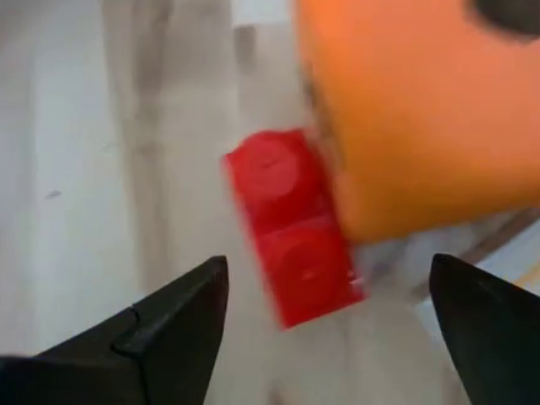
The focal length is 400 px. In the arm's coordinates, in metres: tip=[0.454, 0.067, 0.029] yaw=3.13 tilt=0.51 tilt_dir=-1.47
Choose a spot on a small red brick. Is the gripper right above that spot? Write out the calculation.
Small red brick: pixel (292, 227)
Going straight down, the gripper lands at: (332, 270)
Gap right in the image ≈ -0.012 m
Gap up in the image ≈ 0.013 m
Image right, in the arm's axes = (cos(yaw), sin(yaw)) = (cos(3.13), sin(3.13)) = (-1.000, 0.012)
Image up, in the arm's axes = (-sin(yaw), cos(yaw)) = (-0.012, -1.000)
Move = gap right × image right + gap up × image up = -0.012 × (-1.000, 0.012) + 0.013 × (-0.012, -1.000) = (0.012, -0.013) m
New position = tip + move = (0.454, 0.067) + (0.012, -0.013) = (0.466, 0.054) m
Length of the move = √(0.012² + (-0.013)²) = 0.018 m
Lined up (within 0.02 m)? 0.018 < 0.02, so yes
